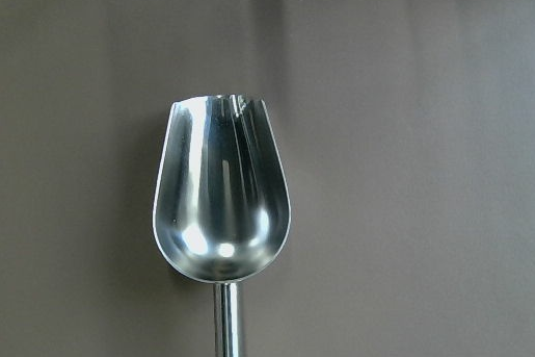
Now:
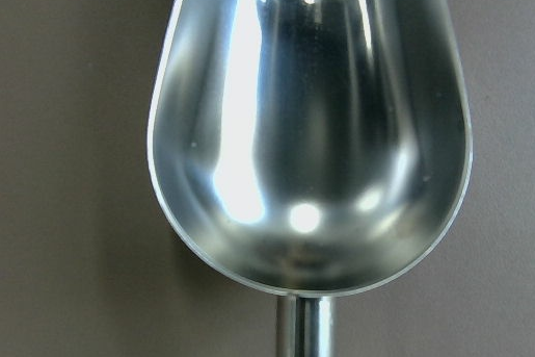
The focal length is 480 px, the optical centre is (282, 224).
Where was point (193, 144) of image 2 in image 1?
[174, 220]
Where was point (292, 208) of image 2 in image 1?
[220, 246]
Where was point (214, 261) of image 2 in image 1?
[184, 272]
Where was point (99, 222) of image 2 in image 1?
[132, 259]
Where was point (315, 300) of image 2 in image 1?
[228, 285]
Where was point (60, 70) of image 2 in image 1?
[110, 188]
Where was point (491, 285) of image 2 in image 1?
[330, 275]
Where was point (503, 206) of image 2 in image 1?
[331, 235]
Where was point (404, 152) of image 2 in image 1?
[268, 216]
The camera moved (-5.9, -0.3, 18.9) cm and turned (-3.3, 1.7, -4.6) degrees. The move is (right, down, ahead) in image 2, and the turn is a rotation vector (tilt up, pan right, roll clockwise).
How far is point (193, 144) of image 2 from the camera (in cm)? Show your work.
Same point in image 1: (174, 220)
Lens distortion: small
With the camera's turn undone = (174, 220) rotated by (3.3, -1.7, 4.6) degrees = (160, 183)
Parallax in y = 183 - 144 = 39 px
Pixels from centre = 183 - 224 = -41 px
Depth = (focal length * move down - pixels from centre * move ahead) / parallax = (480 * (-0.3) - (-41) * 18.9) / 39 = (-144 - (-774.9)) / 39 = 630.9 / 39 = 16.2 cm
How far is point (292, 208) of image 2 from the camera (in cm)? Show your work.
Same point in image 1: (220, 246)
Lens distortion: small
With the camera's turn undone = (220, 246) rotated by (3.3, -1.7, 4.6) degrees = (205, 213)
Parallax in x = 205 - 292 = -87 px
Pixels from centre = 205 - 282 = -77 px
Depth = (focal length * move right - pixels from centre * move ahead) / parallax = (480 * (-5.9) - (-77) * 18.9) / (-87) = (-2832 - (-1455.3)) / (-87) = -1376.7 / (-87) = 15.8 cm
